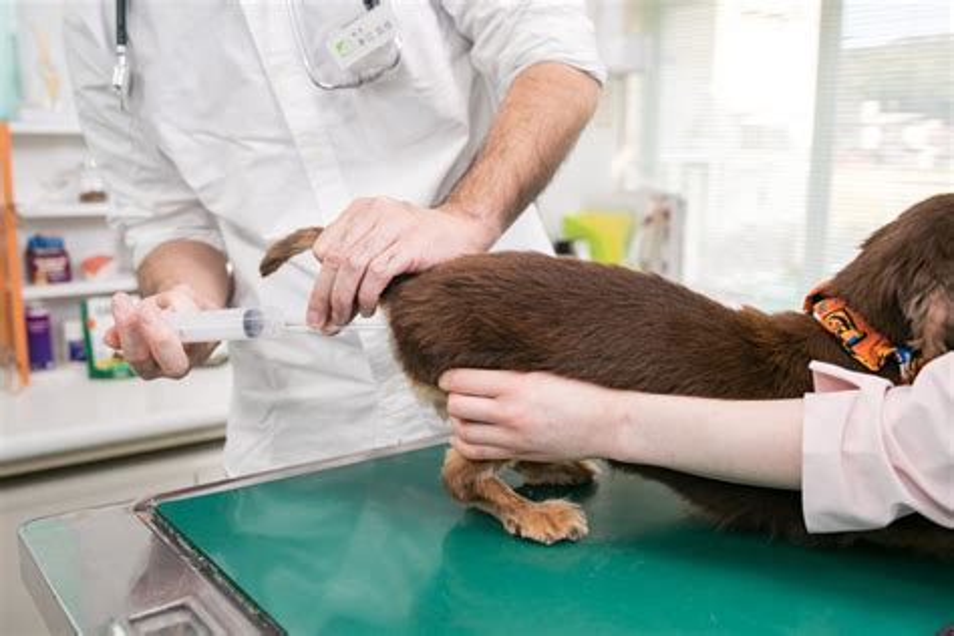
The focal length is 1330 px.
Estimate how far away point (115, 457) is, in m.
1.530
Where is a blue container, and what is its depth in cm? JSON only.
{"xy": [39, 337], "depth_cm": 175.0}
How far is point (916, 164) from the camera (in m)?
1.717
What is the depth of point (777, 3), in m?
1.891
